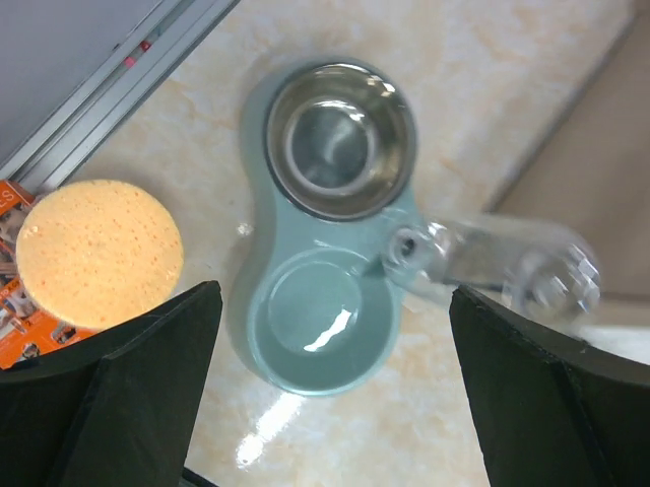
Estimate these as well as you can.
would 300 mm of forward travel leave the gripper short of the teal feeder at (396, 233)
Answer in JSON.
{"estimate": false}
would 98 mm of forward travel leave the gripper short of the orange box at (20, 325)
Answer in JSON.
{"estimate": false}
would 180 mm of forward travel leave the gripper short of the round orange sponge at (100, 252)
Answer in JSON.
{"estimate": false}
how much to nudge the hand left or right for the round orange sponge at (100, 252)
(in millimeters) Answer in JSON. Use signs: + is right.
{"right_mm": -164}
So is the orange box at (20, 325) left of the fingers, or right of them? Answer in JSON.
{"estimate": "left"}
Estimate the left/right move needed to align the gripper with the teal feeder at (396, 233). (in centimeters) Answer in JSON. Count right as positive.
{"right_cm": 5.5}
